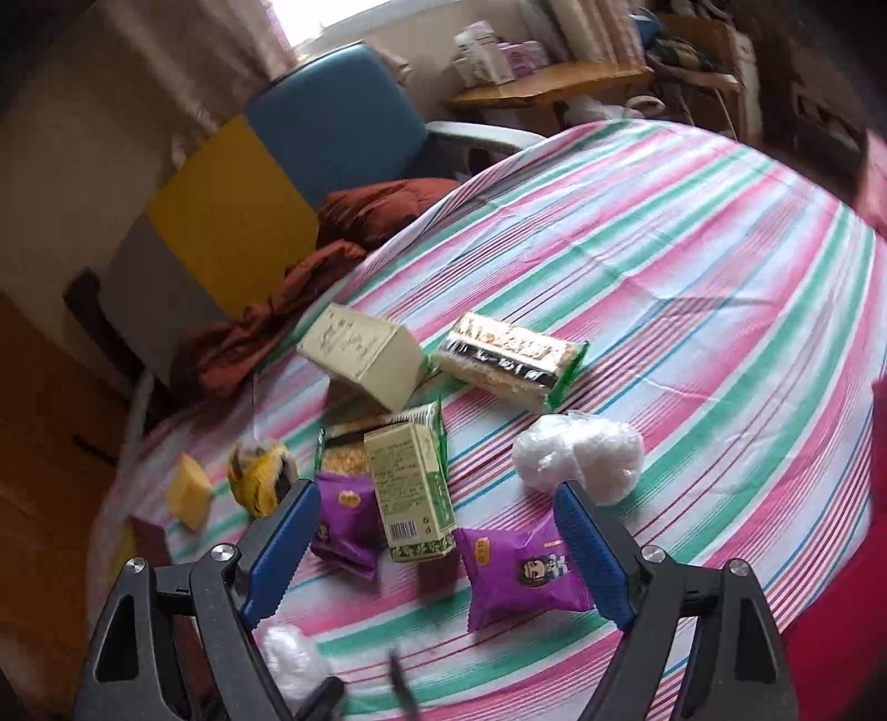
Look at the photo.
Query: will need to grip the small box near (374, 354), how wide is it
Result: about 5.2 centimeters
Query: Can you measure the purple packet near (349, 537) to the dark red cloth near (367, 216)?
Result: about 50.9 centimeters
Query: How far away does the purple packet near (349, 537) sit from the point where this was shot?
Result: about 18.6 centimeters
Query: Depth-wise, which is further back, the dark red cloth near (367, 216) or the small box near (374, 354)?
Result: the dark red cloth
